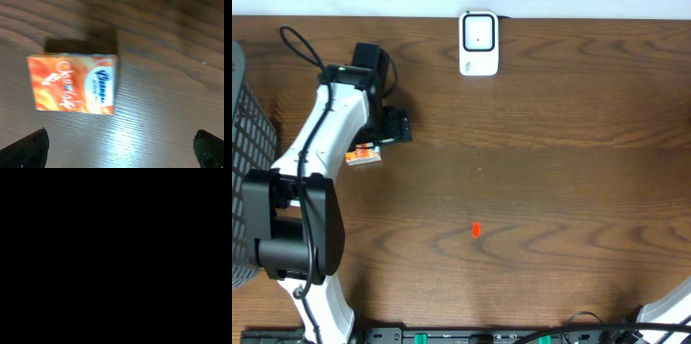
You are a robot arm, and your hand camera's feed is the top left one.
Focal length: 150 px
Operator question: is the orange box at pixel [72, 84] to the gripper's left in this view? Answer: yes
Robot, how far forward along the approach axis is the orange box at pixel [72, 84] from your fingertips? Roughly is fine. Answer: about 2 inches
Wrist camera view: which way, up or down, to aim the gripper at the orange box at pixel [72, 84]? Answer: up
